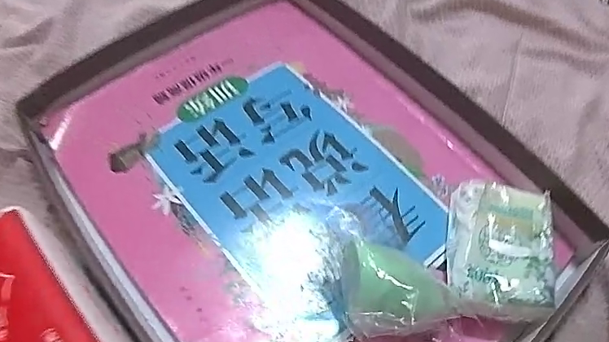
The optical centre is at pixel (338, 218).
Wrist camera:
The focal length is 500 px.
<question>Report x, y, z in mm for the green sponge, relative to the camera, with axes x right, y down, z forward.</question>
<answer>(21, 24, 215)</answer>
<question>Estimate the camera-relative 3D coordinates of the tissue pack. Units: mm. Axes: x right, y down, z forward.</question>
<answer>(86, 4, 251)</answer>
<question>Output the position of the pink book relative to the camera: x, y, z in mm, axes x right, y down, z forward.</question>
<answer>(-42, -35, 281)</answer>
